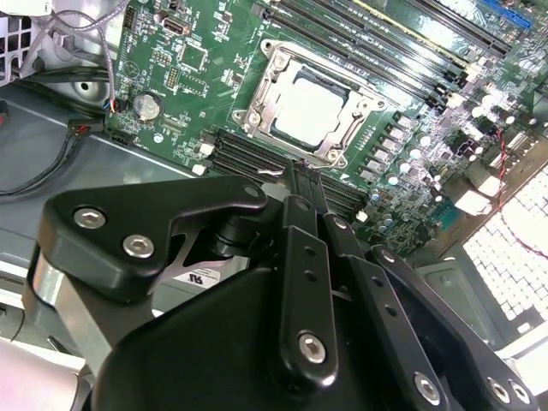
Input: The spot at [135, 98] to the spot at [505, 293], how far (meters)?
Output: My estimate is 0.300m.
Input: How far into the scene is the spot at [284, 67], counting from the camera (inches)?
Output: 9.3in.
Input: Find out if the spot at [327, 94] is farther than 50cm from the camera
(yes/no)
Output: no
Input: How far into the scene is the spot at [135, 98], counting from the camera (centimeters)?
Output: That's 25.4cm.
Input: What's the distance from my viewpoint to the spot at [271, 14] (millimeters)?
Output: 223mm.
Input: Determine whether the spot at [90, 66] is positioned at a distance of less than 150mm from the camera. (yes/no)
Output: no
